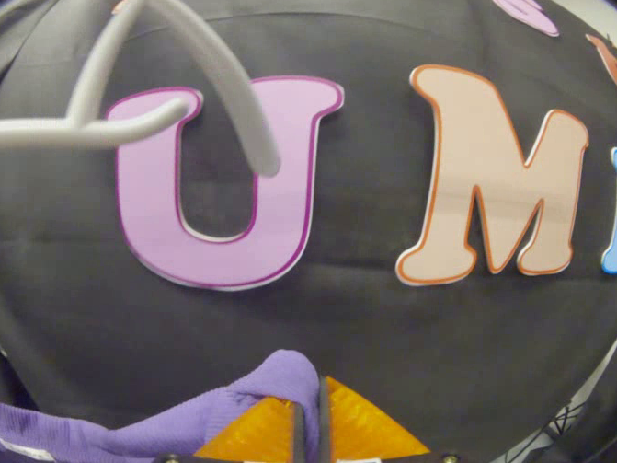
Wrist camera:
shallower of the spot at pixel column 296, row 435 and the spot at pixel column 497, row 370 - The spot at pixel column 296, row 435
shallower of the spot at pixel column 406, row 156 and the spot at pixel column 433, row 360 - The spot at pixel column 406, row 156
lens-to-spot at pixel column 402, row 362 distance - 360 millimeters
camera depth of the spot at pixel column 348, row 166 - 320 millimeters
